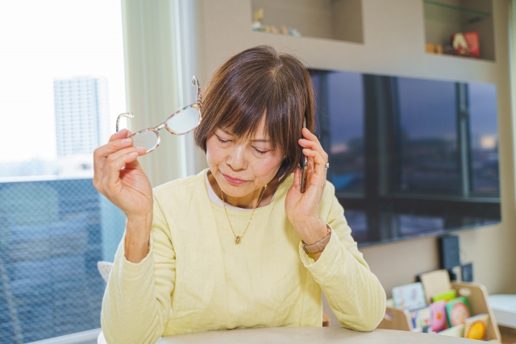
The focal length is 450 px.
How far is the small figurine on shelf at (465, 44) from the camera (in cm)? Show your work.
Endpoints: (451, 43), (479, 43)
Actual size ≈ 22.4 cm
Size in the image = 479 - 451 = 28 px
Distance = focal length × actual size / size in the image = 450 × 22.4 / 28 = 360.0 cm
